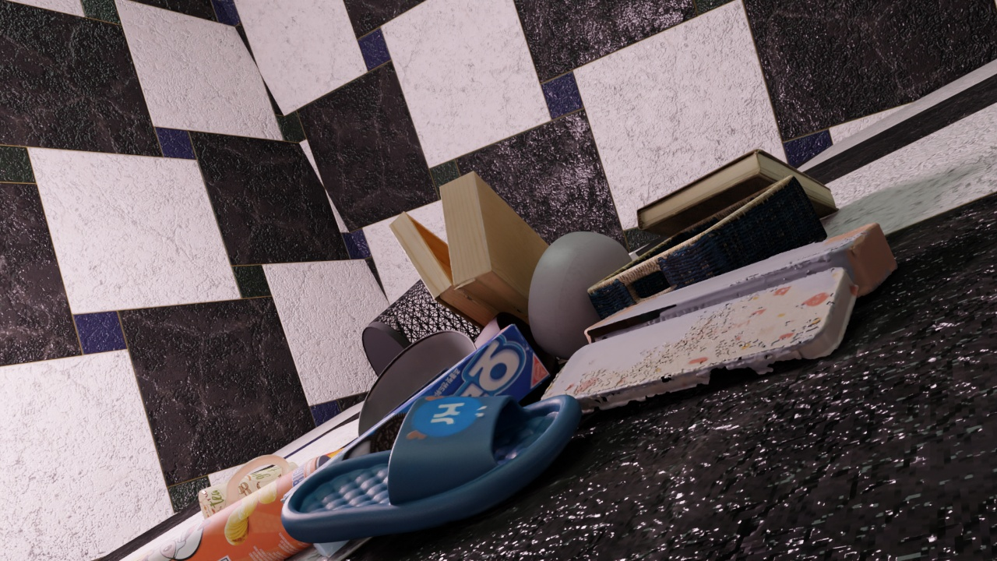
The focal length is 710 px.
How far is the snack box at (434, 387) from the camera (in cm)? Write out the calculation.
Edges: (313, 550), (540, 360)
Real size: about 23.8 cm
Size in the image = sqrt((540 - 313)^2 + (550 - 360)^2) = 296 px
Depth = focal length * real size / size in the image = 710 * 23.8 / 296 = 57.1 cm
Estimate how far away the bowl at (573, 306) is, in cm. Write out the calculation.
Edges: (604, 234), (543, 349)
Real size: about 13.1 cm
Size in the image = sqrt((604 - 543)^2 + (349 - 234)^2) = 130 px
Depth = focal length * real size / size in the image = 710 * 13.1 / 130 = 71.5 cm
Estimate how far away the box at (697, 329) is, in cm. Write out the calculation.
Edges: (544, 392), (887, 275)
Real size: about 24.1 cm
Size in the image = sqrt((887 - 544)^2 + (392 - 275)^2) = 362 px
Depth = focal length * real size / size in the image = 710 * 24.1 / 362 = 47.3 cm
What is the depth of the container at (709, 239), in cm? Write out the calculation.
Edges: (597, 311), (813, 204)
Real size: about 22.2 cm
Size in the image = sqrt((813 - 597)^2 + (311 - 204)^2) = 241 px
Depth = focal length * real size / size in the image = 710 * 22.2 / 241 = 65.4 cm
